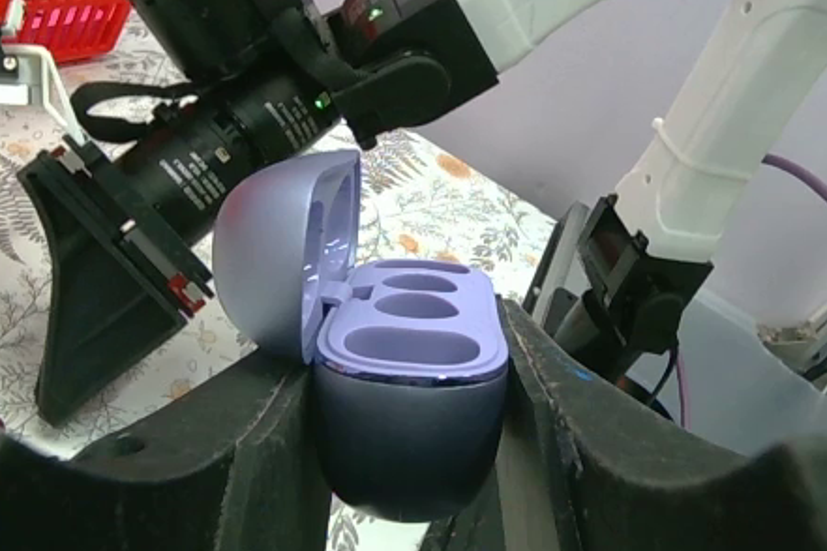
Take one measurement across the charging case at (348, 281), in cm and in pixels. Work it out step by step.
True span ≈ 5.3 cm
Edge pixels: (276, 163), (475, 489)
Span in the image = √((475 - 276)² + (489 - 163)²) = 382 px
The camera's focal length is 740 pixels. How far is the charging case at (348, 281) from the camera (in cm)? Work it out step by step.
Depth = focal length × true span / span in the image = 740 × 5.3 / 382 = 10.3 cm
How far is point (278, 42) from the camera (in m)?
0.323
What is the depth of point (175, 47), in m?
0.323
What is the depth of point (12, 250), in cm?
42.7
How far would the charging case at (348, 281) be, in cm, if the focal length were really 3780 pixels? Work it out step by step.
Depth = focal length × true span / span in the image = 3780 × 5.3 / 382 = 52.4 cm
